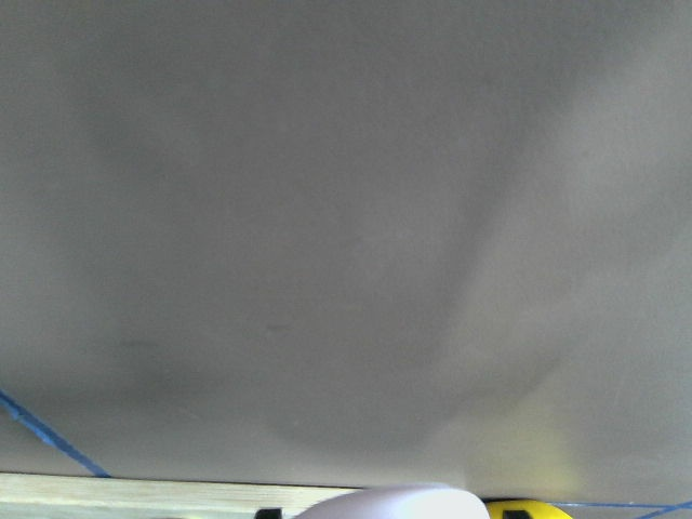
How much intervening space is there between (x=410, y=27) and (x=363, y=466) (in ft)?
0.818

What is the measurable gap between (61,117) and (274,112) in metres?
0.038

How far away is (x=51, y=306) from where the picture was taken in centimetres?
14.2

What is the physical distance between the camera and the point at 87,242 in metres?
0.117

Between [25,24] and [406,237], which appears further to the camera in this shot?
[406,237]

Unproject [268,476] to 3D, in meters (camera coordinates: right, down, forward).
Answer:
(-0.047, 0.129, 0.296)

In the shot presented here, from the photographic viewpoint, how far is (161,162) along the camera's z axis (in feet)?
0.316

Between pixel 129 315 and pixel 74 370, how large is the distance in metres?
0.053

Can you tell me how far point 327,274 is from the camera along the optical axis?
12.6 cm

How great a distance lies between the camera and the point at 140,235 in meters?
0.115

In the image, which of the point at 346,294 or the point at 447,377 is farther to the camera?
the point at 447,377

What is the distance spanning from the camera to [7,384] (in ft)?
0.624

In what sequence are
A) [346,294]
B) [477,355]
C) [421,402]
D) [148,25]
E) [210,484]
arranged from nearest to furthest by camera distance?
[148,25] → [346,294] → [477,355] → [421,402] → [210,484]

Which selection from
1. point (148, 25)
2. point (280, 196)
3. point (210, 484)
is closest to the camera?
point (148, 25)

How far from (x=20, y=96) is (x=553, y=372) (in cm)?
16.7

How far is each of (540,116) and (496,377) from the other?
0.113m

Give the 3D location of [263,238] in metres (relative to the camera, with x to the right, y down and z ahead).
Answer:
(-0.019, -0.004, 0.115)

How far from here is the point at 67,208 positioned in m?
0.107

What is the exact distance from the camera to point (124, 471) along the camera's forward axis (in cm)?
29.7

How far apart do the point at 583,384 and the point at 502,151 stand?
0.398 feet

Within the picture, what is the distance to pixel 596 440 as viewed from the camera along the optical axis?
0.231 metres

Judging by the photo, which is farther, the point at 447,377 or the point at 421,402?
the point at 421,402

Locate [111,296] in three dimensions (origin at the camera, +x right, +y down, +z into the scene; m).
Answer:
(-0.065, 0.011, 0.137)
